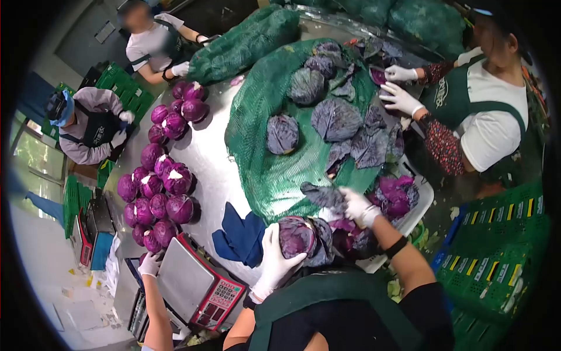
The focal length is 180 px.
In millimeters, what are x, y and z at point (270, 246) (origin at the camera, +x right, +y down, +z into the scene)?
(-32, 188, 433)

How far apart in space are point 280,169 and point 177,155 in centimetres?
50.0

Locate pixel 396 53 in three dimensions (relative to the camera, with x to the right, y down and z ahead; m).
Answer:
(0.613, -0.647, 0.663)

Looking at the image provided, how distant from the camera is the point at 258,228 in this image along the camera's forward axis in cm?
56.3

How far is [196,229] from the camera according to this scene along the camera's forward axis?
0.637m

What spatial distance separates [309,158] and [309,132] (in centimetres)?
10.0

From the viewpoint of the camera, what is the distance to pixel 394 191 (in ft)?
2.598

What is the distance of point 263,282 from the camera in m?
0.382

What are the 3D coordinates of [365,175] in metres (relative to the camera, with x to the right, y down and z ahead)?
(0.278, 0.008, 0.556)

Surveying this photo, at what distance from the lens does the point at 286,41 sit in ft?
2.415

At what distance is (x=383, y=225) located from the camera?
0.371 meters

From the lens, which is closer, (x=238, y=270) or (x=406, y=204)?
(x=238, y=270)

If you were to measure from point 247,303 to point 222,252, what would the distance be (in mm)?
241

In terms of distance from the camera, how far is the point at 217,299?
0.480 m

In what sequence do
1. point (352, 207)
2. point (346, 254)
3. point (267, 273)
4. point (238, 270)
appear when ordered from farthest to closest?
point (346, 254), point (238, 270), point (352, 207), point (267, 273)

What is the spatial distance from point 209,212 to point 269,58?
25.66 inches

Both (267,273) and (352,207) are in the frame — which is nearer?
(267,273)

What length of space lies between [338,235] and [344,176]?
524 mm

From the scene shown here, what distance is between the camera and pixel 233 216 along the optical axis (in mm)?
601

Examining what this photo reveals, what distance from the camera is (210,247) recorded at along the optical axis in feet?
1.968

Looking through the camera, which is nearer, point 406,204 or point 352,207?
point 352,207

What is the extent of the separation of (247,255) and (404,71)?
34.96 inches

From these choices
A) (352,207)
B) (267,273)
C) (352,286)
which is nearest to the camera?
(352,286)
